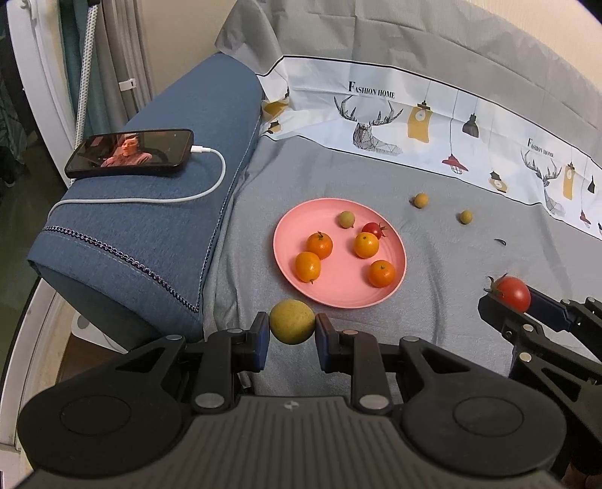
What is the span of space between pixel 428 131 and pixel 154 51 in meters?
0.96

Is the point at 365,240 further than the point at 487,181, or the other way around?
the point at 487,181

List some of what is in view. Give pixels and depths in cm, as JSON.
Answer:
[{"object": "gray sheet", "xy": [471, 233], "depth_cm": 47.4}, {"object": "yellow-green fruit", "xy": [292, 321], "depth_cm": 13.0}, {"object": "pink plate", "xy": [341, 295], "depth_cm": 37.3}]

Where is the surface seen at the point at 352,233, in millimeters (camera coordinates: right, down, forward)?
(94, -28, 439)

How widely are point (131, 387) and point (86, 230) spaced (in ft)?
0.74

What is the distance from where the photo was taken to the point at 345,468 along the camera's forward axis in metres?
0.04

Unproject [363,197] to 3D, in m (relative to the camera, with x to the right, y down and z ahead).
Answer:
(0.130, -0.101, 0.507)

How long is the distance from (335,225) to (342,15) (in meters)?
0.53

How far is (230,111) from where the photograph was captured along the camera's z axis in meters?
0.42

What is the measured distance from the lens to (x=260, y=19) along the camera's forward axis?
1.603 feet

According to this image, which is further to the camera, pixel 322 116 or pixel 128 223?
pixel 322 116

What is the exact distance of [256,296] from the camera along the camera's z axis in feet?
1.18

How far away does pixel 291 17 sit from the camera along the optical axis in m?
0.50

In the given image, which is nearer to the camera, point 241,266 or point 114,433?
point 114,433

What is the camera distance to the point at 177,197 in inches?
10.84

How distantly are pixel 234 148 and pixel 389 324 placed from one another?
36.4 centimetres

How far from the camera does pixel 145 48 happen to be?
68.9cm

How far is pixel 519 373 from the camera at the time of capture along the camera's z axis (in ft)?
0.29
